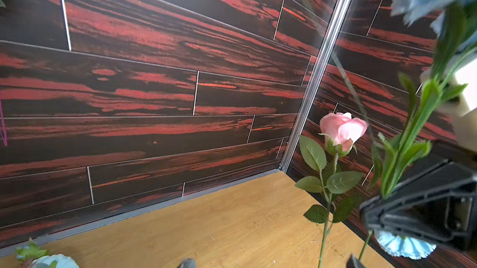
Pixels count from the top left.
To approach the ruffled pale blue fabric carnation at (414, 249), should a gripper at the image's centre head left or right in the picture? right
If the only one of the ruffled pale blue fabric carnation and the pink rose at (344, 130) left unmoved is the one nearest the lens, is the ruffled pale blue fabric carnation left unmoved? yes
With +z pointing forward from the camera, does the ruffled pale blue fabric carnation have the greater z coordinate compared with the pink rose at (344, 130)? no
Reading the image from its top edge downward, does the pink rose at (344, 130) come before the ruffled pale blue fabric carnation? yes
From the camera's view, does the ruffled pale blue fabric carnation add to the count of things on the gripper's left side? no
